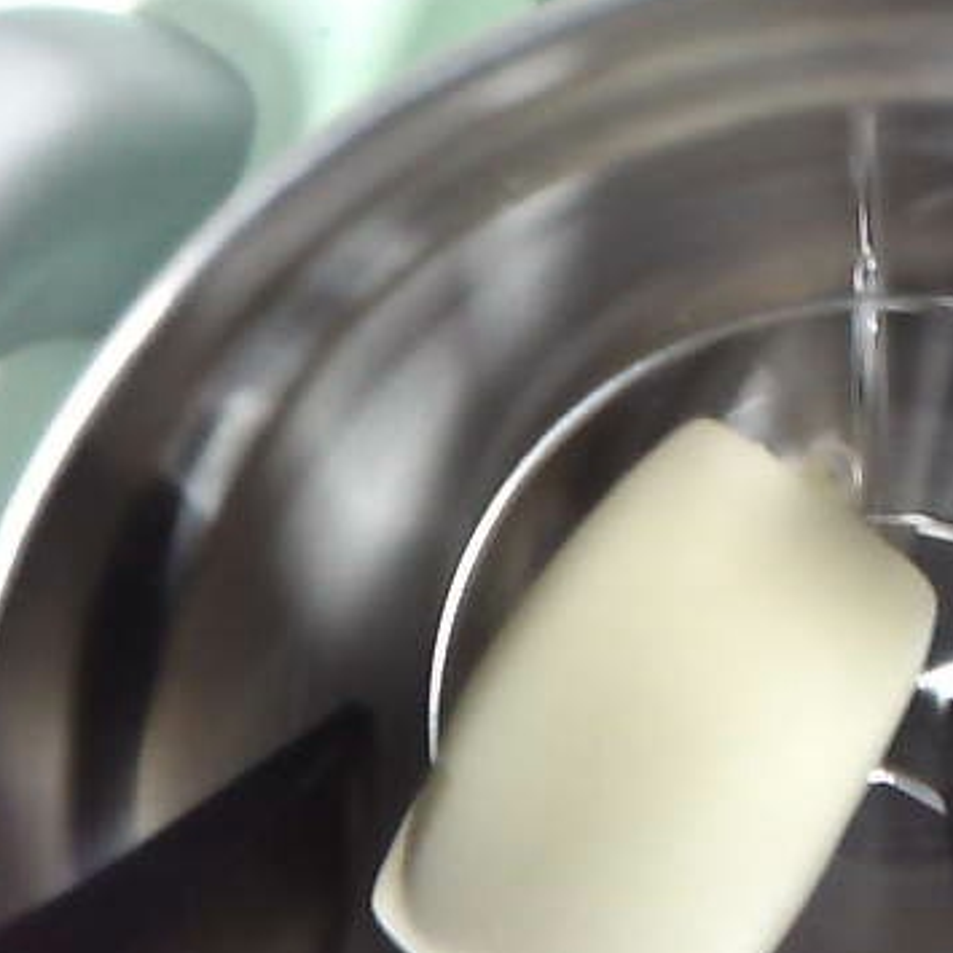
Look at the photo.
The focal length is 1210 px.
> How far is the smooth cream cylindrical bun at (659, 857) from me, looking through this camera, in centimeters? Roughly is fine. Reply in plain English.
I'd say 10 cm.
